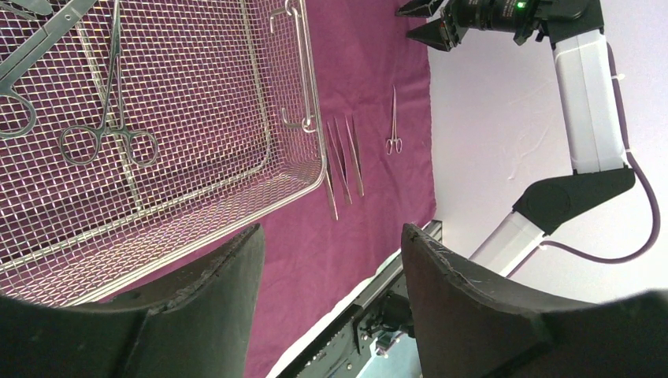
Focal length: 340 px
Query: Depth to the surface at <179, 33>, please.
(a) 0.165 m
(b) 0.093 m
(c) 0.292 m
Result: (c) 0.292 m
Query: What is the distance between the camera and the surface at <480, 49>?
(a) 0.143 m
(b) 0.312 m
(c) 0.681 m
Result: (c) 0.681 m
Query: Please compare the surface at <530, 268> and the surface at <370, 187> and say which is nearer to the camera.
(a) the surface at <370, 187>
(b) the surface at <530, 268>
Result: (a) the surface at <370, 187>
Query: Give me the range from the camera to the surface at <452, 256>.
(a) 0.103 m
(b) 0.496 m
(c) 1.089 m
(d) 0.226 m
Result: (a) 0.103 m
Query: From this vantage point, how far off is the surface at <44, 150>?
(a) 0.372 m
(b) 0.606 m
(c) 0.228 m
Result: (c) 0.228 m
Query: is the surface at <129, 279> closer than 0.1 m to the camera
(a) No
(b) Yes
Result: (a) No
